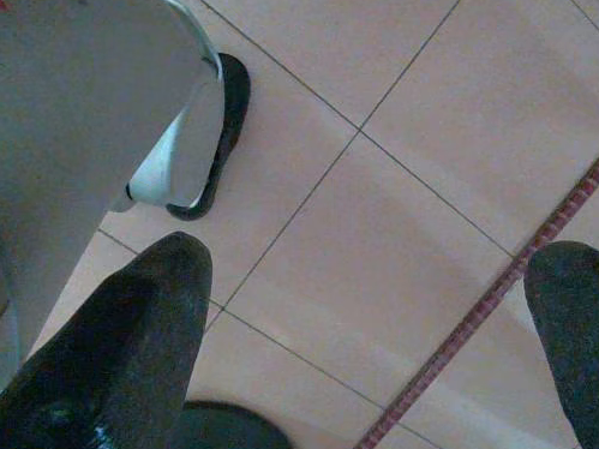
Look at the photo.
Depth estimate for pixel 544,168, please. Use m. Tell me briefly.
Roughly 0.658 metres from the viewpoint.

Which is farther out, pixel 10,323 or pixel 442,216? Tell me briefly.
The farther one is pixel 442,216.

Pixel 323,66: less than 0.3 metres from camera?
no

